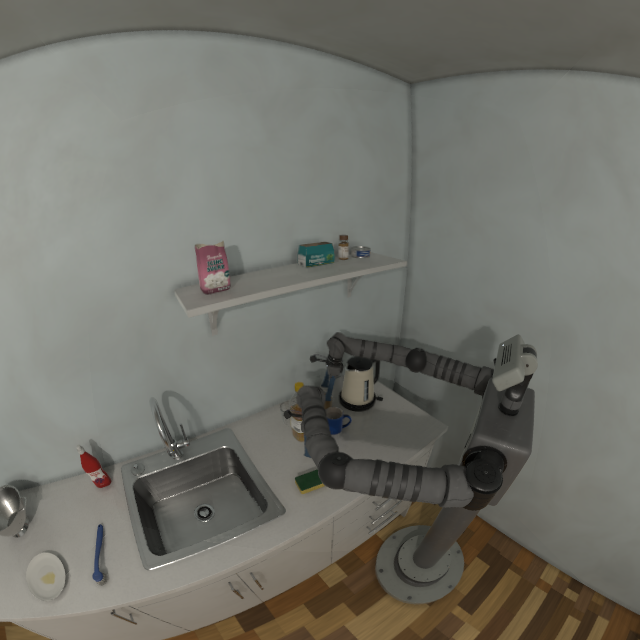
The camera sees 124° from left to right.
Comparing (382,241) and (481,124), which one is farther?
(382,241)

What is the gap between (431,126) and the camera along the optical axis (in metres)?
1.19

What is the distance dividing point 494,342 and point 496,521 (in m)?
1.25

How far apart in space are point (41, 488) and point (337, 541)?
136.8cm

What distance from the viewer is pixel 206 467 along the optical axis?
1085 millimetres

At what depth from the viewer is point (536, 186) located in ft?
2.92

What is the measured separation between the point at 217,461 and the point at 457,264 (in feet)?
4.73

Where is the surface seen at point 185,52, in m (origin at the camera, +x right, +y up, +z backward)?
(-0.443, 0.881, -0.613)

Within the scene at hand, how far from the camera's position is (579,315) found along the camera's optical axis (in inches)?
34.43

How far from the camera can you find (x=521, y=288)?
108.3 cm

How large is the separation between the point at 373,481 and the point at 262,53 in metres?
1.40

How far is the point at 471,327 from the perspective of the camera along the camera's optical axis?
135.5 centimetres

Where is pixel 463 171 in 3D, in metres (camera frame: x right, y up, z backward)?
(0.671, 0.695, -1.147)

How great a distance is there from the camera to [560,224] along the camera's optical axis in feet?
2.81

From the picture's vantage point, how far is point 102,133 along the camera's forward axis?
58.9 centimetres

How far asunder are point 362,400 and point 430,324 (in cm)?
60.7

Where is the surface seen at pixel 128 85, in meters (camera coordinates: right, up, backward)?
(-0.592, 0.724, -0.566)

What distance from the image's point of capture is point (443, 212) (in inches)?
51.68

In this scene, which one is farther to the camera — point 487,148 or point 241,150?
point 487,148

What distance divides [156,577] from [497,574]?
71.23 inches

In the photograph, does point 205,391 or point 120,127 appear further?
point 205,391
